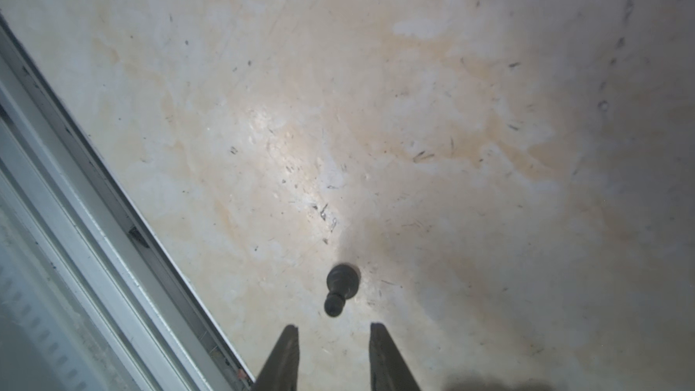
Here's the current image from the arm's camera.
My fingers vs the small black pawn: how far apart, left to right? No need to be exact. Don't use digits.
Right three millimetres
Along the direction of approach, how far does the small black pawn lie ahead of the tips? No need to be exact. Don't use digits.
Twenty-four millimetres
